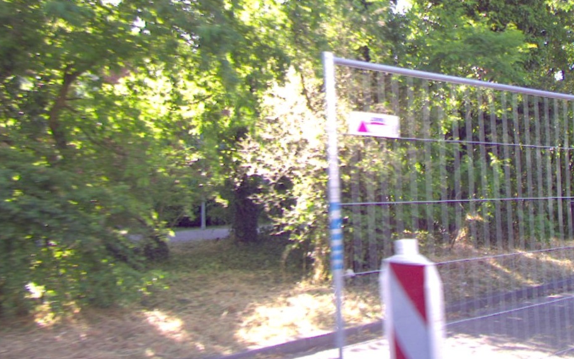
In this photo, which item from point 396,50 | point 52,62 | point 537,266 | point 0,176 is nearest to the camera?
point 0,176

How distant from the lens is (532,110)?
464 inches

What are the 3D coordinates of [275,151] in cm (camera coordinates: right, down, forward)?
(-14, -39, 927)

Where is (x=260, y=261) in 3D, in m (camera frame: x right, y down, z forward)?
(-0.40, 1.29, 10.33)

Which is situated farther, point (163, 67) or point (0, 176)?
point (163, 67)

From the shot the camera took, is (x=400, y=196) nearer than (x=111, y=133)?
No

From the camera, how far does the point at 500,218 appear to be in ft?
39.6

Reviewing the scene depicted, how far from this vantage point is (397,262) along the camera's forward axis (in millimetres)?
9426

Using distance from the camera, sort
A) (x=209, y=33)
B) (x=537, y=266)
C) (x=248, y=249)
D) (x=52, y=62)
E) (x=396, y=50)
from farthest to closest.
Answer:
(x=248, y=249), (x=537, y=266), (x=396, y=50), (x=52, y=62), (x=209, y=33)

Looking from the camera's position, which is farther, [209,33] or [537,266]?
[537,266]

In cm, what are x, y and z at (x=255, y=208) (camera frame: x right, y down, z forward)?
(-64, 59, 1347)

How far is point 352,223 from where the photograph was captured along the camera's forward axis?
8.60 m

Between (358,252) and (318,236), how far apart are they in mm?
565

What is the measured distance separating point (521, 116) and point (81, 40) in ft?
28.8

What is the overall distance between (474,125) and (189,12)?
31.5 ft

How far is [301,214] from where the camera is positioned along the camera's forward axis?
8224mm

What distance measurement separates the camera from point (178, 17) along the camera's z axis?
5144mm

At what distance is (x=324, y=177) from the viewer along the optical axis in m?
8.12

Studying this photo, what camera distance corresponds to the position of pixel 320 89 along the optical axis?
8303mm

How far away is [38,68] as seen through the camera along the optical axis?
635cm

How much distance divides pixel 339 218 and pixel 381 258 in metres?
1.09

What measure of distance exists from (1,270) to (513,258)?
6996 millimetres

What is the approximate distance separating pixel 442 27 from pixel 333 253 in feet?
11.4
